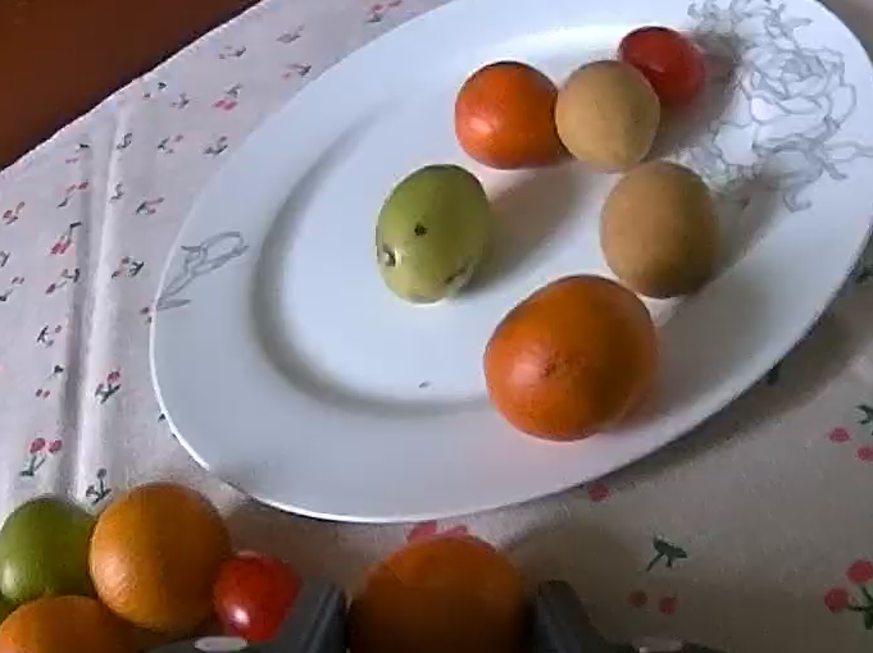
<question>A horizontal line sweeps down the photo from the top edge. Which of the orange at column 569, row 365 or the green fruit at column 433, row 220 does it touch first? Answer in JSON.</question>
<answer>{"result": "the green fruit"}</answer>
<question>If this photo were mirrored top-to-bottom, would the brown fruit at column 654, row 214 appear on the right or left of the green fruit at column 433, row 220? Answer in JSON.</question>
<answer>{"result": "right"}</answer>
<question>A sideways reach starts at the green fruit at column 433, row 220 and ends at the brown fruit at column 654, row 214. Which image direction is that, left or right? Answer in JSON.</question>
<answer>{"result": "right"}</answer>
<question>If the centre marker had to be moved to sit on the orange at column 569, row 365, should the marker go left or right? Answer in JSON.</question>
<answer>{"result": "right"}</answer>
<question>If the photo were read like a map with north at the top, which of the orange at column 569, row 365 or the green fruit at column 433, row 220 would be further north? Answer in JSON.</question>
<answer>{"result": "the green fruit"}</answer>
